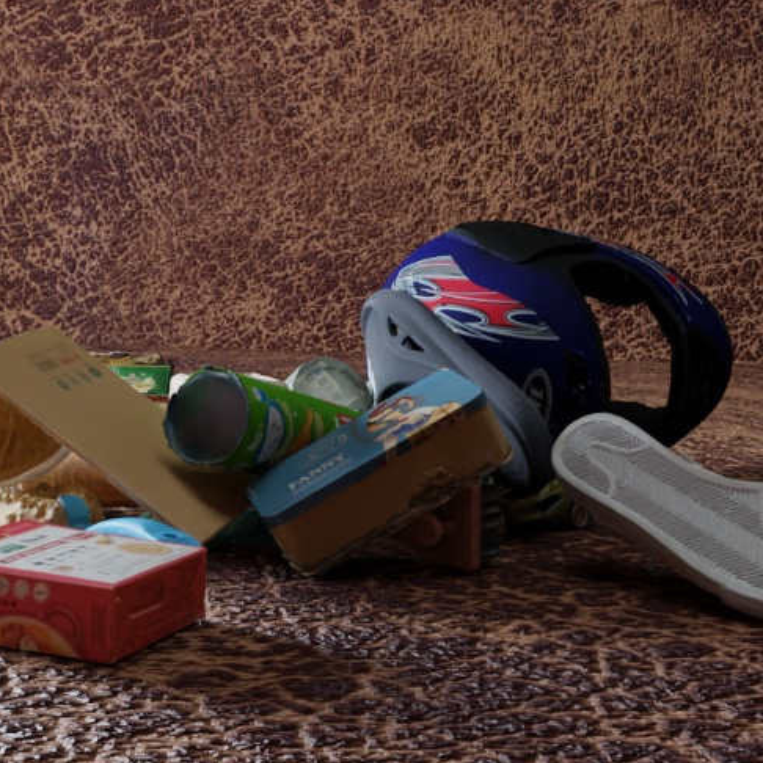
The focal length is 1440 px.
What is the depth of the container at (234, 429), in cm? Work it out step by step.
Edges: (164, 418), (298, 447)
Physical size ≈ 11.0 cm
Size in pixels = √((298 - 164)² + (447 - 418)²) = 137 px
Distance from the camera = focal length × physical size / size in pixels = 1440 × 11.0 / 137 = 115.6 cm
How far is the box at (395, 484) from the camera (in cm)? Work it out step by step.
Edges: (268, 531), (490, 411)
Physical size ≈ 16.9 cm
Size in pixels = √((490 - 268)² + (531 - 411)²) = 252 px
Distance from the camera = focal length × physical size / size in pixels = 1440 × 16.9 / 252 = 96.6 cm
